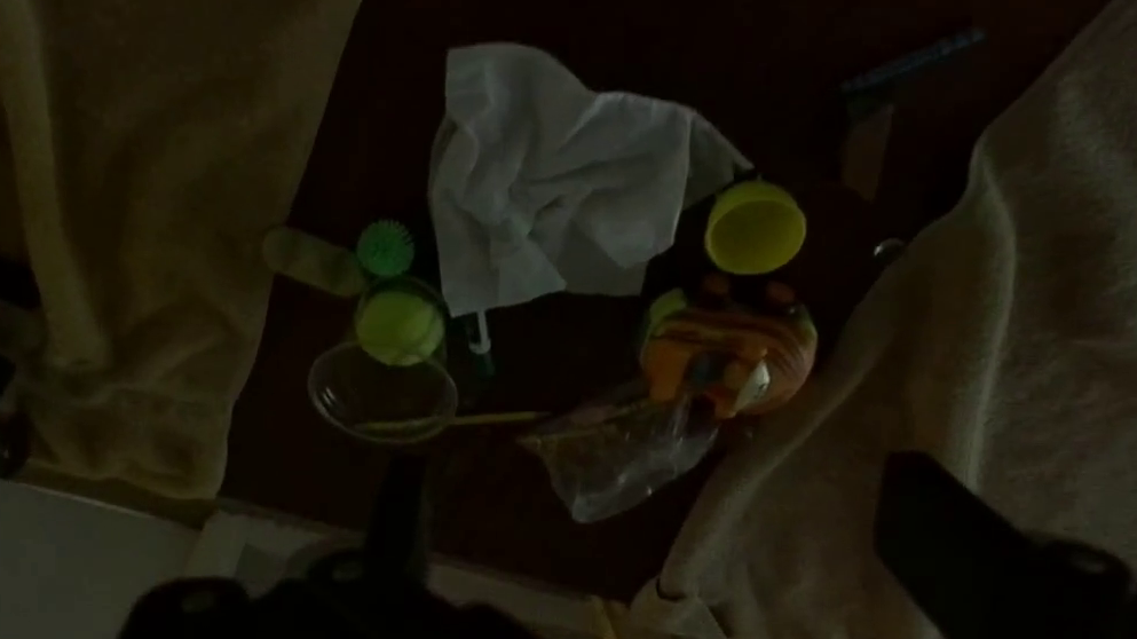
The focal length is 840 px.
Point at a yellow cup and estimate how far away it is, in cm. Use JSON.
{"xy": [756, 228], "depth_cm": 52.2}
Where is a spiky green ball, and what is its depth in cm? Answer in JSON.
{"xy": [387, 247], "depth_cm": 55.0}
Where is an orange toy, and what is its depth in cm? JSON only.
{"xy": [731, 347], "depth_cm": 55.8}
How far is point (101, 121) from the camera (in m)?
0.514
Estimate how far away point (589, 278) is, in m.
0.584
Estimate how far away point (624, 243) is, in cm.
53.6
